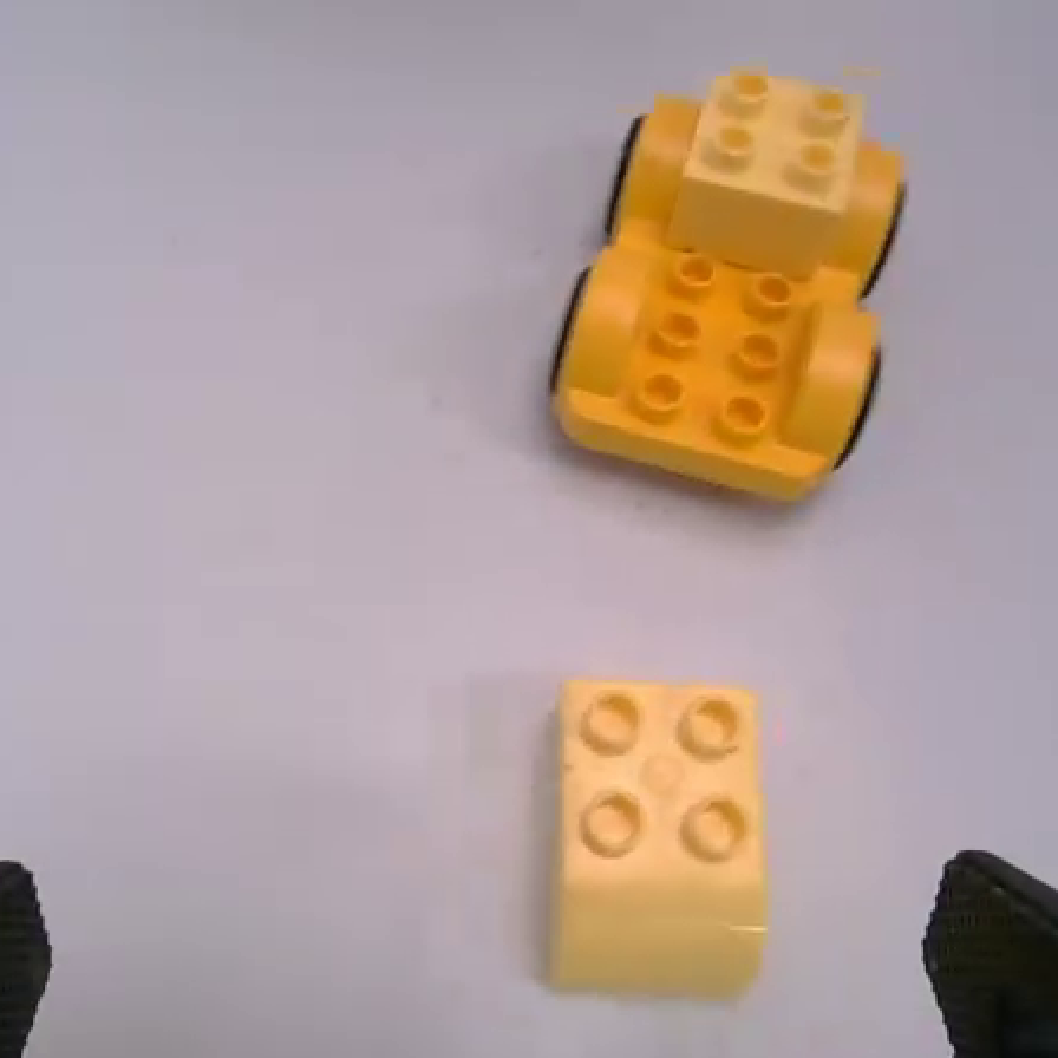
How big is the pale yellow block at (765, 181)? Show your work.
True span ~ 3.9 cm
Edge pixels: (746, 266), (789, 79)
Span in pixels = sqrt((789 - 746)**2 + (266 - 79)**2) = 192 px
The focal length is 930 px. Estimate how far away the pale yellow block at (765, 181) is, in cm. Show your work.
Depth = focal length * true span / span in pixels = 930 * 3.9 / 192 = 18.9 cm
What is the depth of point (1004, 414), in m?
0.20
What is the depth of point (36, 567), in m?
0.18
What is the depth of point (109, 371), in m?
0.20
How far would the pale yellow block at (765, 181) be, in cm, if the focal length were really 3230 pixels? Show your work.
Depth = focal length * true span / span in pixels = 3230 * 3.9 / 192 = 65.6 cm
